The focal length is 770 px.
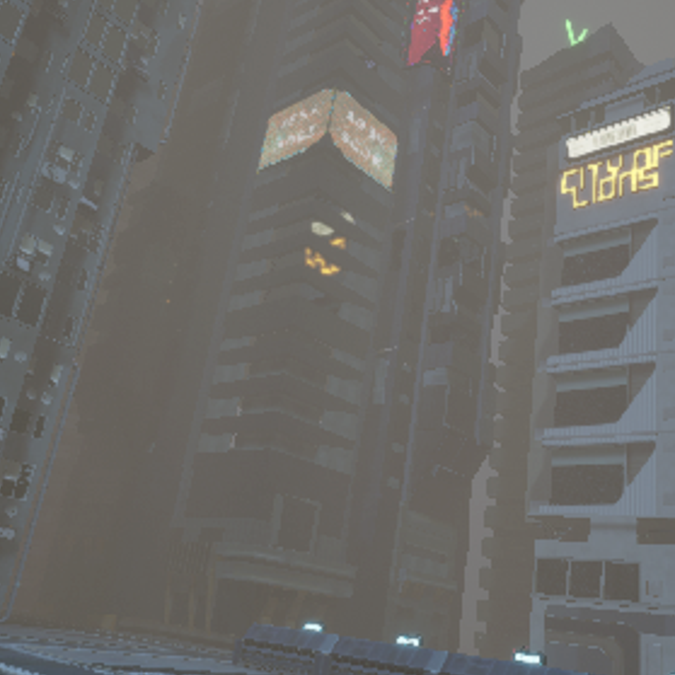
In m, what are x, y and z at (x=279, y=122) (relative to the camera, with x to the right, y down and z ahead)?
(-5.12, -19.63, 70.77)

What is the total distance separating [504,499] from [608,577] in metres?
25.8

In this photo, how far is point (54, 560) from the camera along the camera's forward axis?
64.0 m

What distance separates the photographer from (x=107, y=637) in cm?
4651

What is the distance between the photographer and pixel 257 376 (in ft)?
198

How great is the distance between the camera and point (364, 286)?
65.2m

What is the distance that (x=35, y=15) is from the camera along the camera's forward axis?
156ft

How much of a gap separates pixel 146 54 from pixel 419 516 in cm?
3932

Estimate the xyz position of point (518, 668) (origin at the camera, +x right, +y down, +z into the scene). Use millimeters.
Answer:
(6710, 12147, 28119)

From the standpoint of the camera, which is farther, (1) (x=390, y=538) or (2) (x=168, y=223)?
(2) (x=168, y=223)

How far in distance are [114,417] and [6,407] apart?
20.0 metres

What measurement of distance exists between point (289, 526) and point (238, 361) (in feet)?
45.8

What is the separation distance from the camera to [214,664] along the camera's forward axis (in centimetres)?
3658

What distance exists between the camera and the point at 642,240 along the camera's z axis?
60204 mm

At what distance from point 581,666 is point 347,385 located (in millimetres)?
26350

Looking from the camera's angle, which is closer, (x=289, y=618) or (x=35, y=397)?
(x=35, y=397)

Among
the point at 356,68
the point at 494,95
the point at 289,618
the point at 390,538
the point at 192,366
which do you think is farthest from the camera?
the point at 494,95

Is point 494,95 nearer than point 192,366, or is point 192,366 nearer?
point 192,366

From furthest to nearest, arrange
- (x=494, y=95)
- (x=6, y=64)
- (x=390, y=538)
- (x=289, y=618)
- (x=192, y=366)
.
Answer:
(x=494, y=95) > (x=192, y=366) > (x=390, y=538) > (x=289, y=618) > (x=6, y=64)

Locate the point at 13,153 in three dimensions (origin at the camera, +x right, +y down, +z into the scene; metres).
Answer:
(-18.44, -10.56, 45.48)

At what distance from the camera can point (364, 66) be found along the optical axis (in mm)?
69159

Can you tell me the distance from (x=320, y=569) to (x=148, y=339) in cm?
2278

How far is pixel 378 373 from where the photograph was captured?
63482mm
